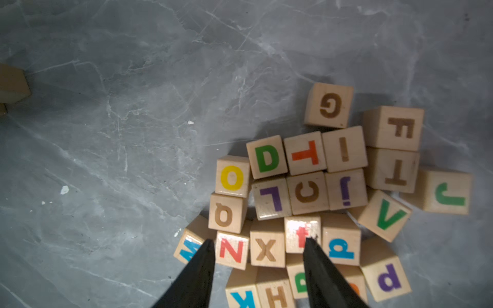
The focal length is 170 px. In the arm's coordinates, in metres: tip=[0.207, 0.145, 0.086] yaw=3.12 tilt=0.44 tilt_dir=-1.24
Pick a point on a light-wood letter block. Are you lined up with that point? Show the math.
Light-wood letter block: pixel (386, 278)
Where the gripper would land: (262, 212)
Gap right in the image ≈ 0.098 m
Gap up in the image ≈ -0.046 m
Image right, in the arm's axes = (cos(yaw), sin(yaw)) = (cos(3.12), sin(3.12)) = (-1.000, 0.022)
Image up, in the arm's axes = (-sin(yaw), cos(yaw)) = (-0.022, -1.000)
Move = gap right · image right + gap up · image up = 0.098 · (-1.000, 0.022) + (-0.046) · (-0.022, -1.000) = (-0.097, 0.048) m
Target = tip + move = (0.207, 0.145) + (-0.097, 0.048) = (0.110, 0.193) m
Distance to move = √((-0.097)² + 0.048²) = 0.108 m
Lined up (within 0.02 m)? 0.108 ≥ 0.02, so no
